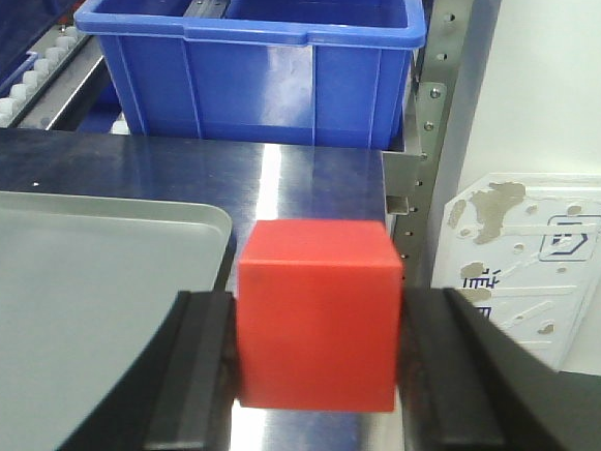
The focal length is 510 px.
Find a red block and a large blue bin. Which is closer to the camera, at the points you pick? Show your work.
Red block: pixel (319, 288), depth ~ 10.2 cm
Large blue bin: pixel (302, 65), depth ~ 52.3 cm
Compare the depths: 10.2 < 52.3
Closer: red block
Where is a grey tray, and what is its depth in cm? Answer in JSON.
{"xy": [86, 272], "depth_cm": 39.8}
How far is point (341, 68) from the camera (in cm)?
52.3
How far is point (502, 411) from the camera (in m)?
0.08
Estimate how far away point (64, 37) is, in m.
0.81
